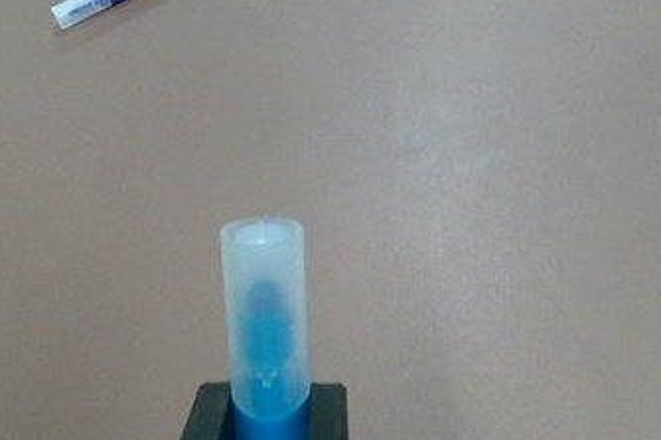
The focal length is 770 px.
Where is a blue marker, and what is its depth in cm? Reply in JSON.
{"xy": [263, 251], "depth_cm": 13.5}
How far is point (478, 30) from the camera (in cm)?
42.4
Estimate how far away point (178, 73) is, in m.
0.435
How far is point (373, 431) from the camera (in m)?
0.283
